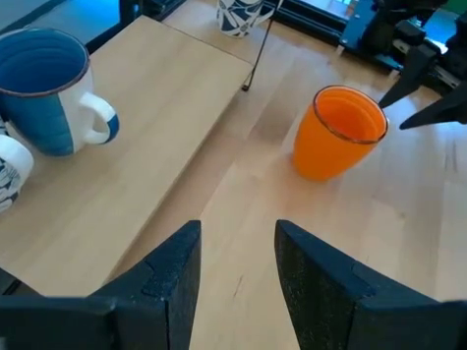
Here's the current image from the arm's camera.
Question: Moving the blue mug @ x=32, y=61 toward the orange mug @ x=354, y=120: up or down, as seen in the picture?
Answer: down

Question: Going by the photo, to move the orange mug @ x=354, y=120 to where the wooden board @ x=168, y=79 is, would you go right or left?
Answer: left

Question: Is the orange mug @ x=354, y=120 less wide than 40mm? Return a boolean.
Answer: false

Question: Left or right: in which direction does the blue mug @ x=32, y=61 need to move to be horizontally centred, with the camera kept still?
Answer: right

